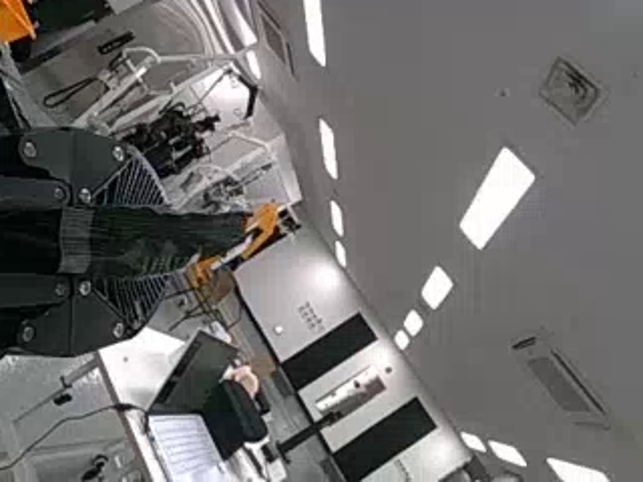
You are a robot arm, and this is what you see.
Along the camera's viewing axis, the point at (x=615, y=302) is 258 centimetres out.
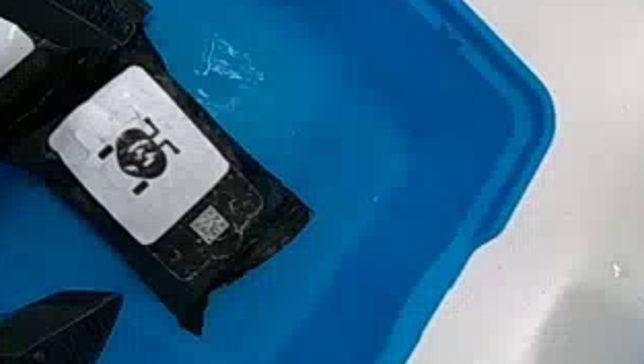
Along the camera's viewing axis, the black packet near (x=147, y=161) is 21 centimetres out.
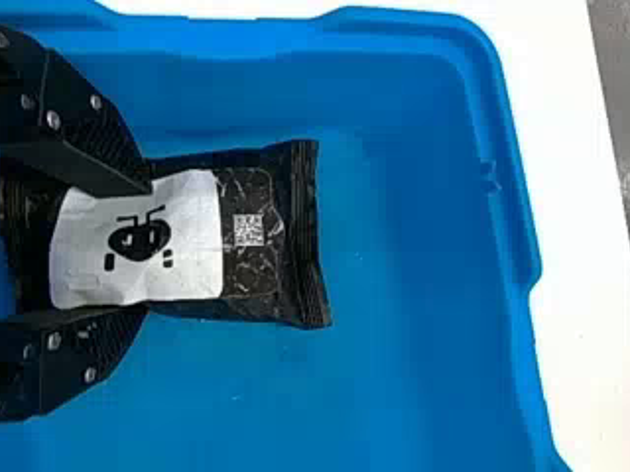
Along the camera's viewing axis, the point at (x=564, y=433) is 29 centimetres out.
